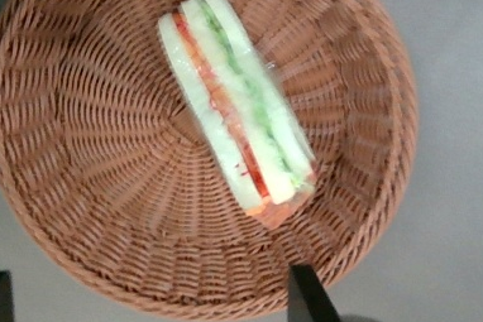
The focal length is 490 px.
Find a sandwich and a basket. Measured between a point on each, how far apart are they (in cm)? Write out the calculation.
Sandwich: at (235, 105), depth ≈ 27.3 cm
Basket: at (65, 115), depth ≈ 37.5 cm
Offset across the image ≈ 12.8 cm
Depth offset = 37.5 - 27.3 = 10.2 cm
Total distance = √(offset across the image² + depth offset²) = √(12.8² + 10.2²) = 16.4 cm
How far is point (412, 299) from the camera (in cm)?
40.6
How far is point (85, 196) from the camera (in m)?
0.391
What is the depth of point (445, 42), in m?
0.346
